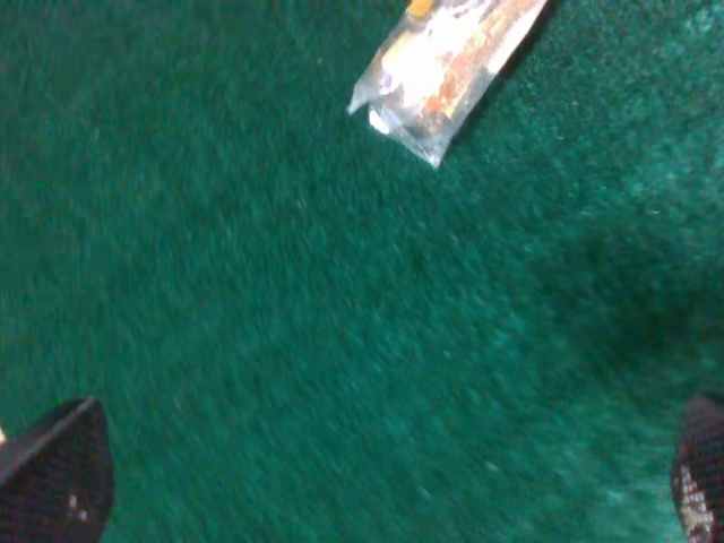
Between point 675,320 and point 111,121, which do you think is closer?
point 675,320

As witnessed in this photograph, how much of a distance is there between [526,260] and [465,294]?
0.101 ft

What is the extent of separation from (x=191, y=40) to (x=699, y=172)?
238mm

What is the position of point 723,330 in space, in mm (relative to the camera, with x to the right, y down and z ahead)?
(152, 27, 292)

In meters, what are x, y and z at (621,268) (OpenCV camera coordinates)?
(0.112, 0.001, 0.297)

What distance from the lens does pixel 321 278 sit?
32.8 cm

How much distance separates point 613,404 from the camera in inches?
11.83

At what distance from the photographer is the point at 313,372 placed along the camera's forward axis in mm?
333

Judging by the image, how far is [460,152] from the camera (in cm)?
30.9

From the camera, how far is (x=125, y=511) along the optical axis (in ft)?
1.194

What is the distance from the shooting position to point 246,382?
341 millimetres

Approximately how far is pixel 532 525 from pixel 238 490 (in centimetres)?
14.2

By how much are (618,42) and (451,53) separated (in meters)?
0.072

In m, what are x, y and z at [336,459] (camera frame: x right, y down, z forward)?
(-0.012, 0.093, 0.332)

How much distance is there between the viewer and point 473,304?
311 millimetres

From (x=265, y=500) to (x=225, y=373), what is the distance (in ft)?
0.215

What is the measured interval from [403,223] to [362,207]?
0.021m

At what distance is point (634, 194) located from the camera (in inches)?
11.57

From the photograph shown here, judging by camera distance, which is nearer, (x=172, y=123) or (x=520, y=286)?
(x=520, y=286)

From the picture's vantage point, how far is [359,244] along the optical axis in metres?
0.323

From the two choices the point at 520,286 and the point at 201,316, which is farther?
the point at 201,316
